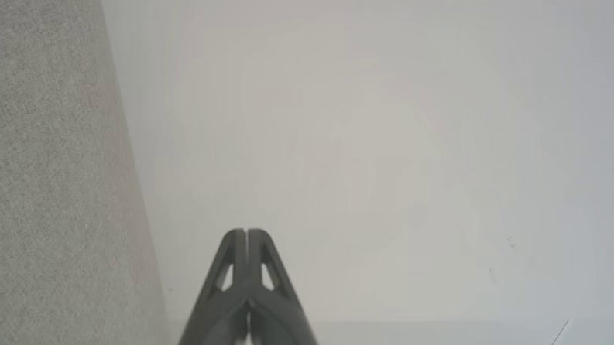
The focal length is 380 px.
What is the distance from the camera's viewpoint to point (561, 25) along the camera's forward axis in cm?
50.7

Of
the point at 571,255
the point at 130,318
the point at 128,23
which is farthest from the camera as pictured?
the point at 571,255

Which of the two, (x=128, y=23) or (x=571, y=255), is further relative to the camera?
(x=571, y=255)

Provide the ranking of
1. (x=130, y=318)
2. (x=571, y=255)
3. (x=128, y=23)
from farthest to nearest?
(x=571, y=255) → (x=128, y=23) → (x=130, y=318)

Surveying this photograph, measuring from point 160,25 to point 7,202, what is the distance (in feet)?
1.24

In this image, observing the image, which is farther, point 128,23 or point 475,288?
point 475,288

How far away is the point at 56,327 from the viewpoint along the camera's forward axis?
0.22m

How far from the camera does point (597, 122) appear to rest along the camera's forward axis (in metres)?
0.57

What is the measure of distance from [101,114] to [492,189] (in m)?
0.55

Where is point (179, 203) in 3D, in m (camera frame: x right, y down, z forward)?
(-0.212, 0.053, 0.605)

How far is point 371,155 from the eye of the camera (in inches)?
22.77

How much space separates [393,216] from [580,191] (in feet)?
0.90

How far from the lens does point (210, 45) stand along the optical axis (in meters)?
0.50

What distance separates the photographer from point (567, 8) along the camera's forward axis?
497 mm

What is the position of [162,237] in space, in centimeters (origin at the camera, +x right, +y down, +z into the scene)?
(-25.3, 11.5, 63.3)

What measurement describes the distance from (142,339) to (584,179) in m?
0.65

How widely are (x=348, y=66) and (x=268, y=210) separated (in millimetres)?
254

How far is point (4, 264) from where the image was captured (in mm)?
175

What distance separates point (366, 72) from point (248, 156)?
0.21 m

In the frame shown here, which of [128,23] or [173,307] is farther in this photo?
[173,307]

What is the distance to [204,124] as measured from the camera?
0.55 m

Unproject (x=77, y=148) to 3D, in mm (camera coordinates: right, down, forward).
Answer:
(-168, -17, 257)

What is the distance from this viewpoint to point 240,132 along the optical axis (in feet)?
1.83
